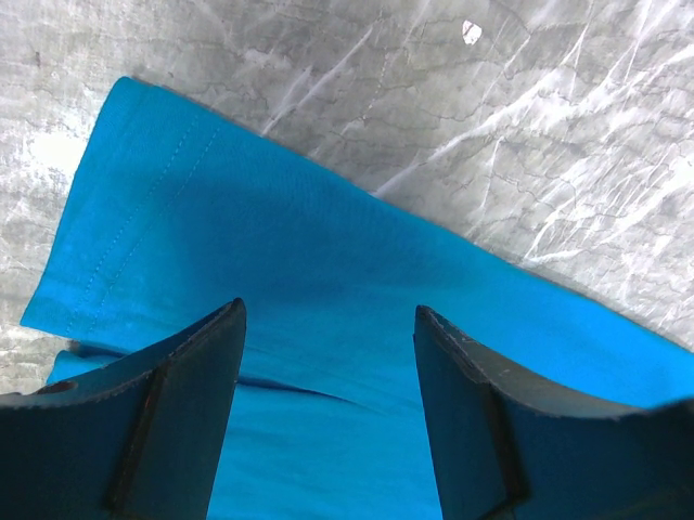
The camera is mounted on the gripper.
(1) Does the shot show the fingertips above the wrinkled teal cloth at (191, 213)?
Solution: nope
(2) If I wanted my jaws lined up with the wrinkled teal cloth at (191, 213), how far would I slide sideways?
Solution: left 47 millimetres
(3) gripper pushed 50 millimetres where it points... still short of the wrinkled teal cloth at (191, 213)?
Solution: nope
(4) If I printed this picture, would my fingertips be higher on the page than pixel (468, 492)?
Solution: yep
